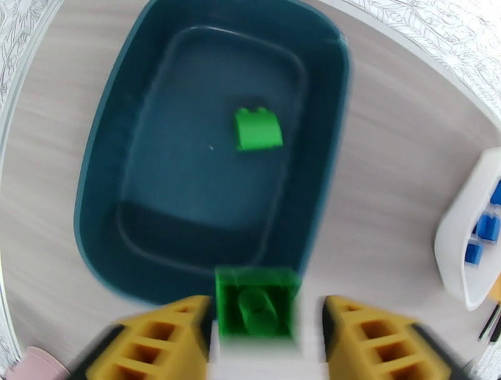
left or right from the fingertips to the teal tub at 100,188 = left
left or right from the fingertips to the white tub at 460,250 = right
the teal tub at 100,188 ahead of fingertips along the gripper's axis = 88 millimetres
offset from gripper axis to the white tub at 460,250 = right by 224 millimetres / down by 83 millimetres
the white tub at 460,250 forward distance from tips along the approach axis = 101 millimetres
